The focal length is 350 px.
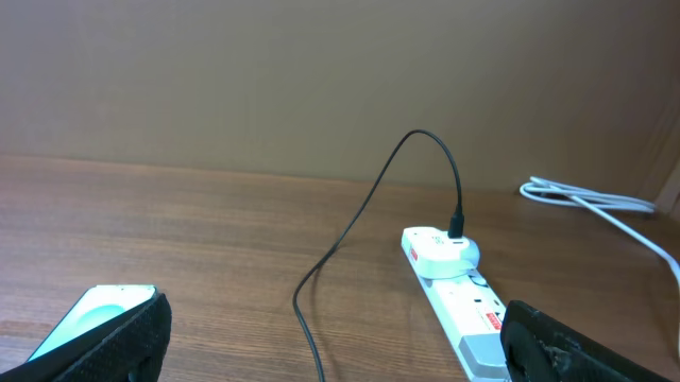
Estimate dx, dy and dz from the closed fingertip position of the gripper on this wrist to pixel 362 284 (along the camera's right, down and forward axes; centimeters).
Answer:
(2.9, 7.1, 28.9)

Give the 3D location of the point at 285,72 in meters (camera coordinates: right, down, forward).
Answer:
(-0.085, -0.194, 0.568)

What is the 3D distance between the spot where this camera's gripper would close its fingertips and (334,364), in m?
0.227

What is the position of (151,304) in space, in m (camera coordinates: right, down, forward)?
(-0.047, 0.029, 0.086)

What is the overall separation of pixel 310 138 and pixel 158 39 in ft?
0.964

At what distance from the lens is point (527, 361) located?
0.083 metres

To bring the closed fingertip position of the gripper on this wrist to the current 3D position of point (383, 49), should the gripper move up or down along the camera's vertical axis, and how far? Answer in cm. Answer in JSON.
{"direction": "up", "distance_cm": 25.7}

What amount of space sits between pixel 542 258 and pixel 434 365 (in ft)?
0.818

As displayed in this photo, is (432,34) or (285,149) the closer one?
(432,34)

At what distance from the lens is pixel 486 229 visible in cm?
50.9

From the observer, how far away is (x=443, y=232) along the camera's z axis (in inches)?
14.85

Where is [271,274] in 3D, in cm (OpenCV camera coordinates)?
(-7.4, 9.6, 39.1)

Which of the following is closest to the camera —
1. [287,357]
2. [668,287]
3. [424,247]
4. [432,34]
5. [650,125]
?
[287,357]

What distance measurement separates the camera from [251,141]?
62.4cm

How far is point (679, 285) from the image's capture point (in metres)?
0.415

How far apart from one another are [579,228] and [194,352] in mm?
557

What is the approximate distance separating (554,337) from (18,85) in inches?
32.88

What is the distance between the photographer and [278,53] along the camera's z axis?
1.824 ft

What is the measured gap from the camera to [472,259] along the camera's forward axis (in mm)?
354

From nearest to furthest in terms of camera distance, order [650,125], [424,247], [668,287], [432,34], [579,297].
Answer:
[424,247], [579,297], [668,287], [432,34], [650,125]

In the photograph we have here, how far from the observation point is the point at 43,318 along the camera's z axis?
316mm

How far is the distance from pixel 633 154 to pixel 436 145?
0.342 m

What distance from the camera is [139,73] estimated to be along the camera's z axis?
1.910 ft

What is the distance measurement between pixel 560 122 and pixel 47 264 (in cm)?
75.5

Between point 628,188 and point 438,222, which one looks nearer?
point 438,222

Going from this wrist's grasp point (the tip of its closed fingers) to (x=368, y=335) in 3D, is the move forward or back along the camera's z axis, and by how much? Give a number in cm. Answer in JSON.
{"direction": "forward", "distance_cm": 22.7}
